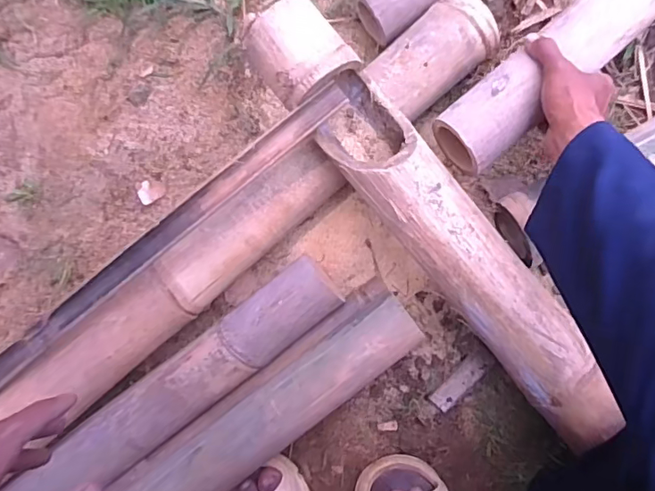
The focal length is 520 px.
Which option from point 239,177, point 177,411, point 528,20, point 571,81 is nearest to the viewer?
point 571,81

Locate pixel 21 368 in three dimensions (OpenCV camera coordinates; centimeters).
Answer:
(-32.0, 13.3, 59.7)

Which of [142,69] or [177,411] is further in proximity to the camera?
[142,69]

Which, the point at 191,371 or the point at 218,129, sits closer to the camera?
the point at 191,371

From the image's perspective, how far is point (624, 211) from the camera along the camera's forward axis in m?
0.364

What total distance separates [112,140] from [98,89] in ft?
0.228

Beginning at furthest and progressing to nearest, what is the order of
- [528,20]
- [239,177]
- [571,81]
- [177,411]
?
1. [528,20]
2. [177,411]
3. [239,177]
4. [571,81]

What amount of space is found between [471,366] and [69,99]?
0.622 m

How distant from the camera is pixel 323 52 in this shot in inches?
20.31

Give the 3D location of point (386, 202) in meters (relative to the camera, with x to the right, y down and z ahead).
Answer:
(0.065, -0.044, 0.531)

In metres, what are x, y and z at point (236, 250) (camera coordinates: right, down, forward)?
(-0.099, 0.007, 0.611)

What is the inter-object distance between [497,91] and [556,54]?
0.065m

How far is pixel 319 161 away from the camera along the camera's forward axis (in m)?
0.608

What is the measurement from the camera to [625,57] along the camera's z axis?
2.131ft

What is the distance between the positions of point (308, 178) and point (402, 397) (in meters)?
0.298

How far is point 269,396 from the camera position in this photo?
0.588m

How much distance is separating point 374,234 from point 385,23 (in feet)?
0.856

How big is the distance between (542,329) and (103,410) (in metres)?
0.512

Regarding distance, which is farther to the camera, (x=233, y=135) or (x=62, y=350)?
(x=233, y=135)

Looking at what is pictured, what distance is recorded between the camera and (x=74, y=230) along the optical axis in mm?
726

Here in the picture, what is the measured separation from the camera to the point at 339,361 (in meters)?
0.577

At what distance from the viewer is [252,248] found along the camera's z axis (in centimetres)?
62.1

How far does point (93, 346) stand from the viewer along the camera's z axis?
600mm
